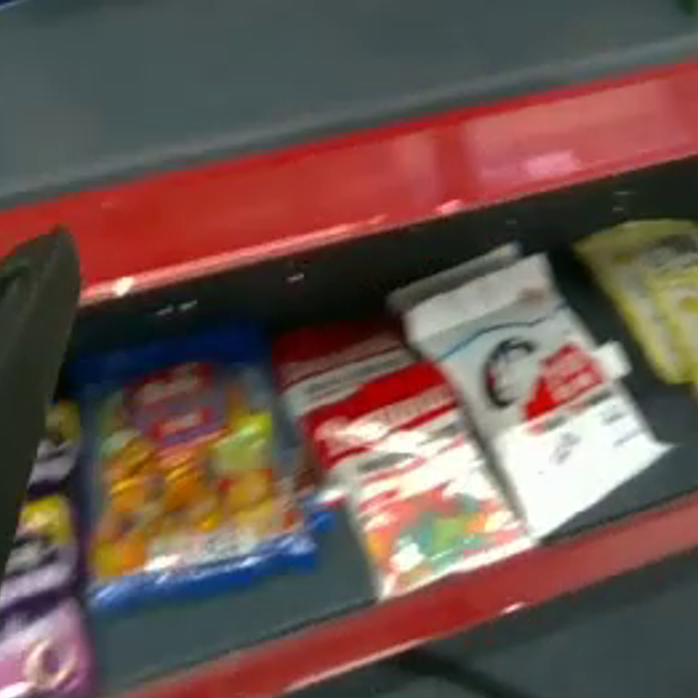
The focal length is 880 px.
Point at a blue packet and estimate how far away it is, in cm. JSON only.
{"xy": [201, 523], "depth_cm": 63.9}
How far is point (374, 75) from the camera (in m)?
0.368
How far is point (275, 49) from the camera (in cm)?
38.8
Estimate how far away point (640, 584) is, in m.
1.018
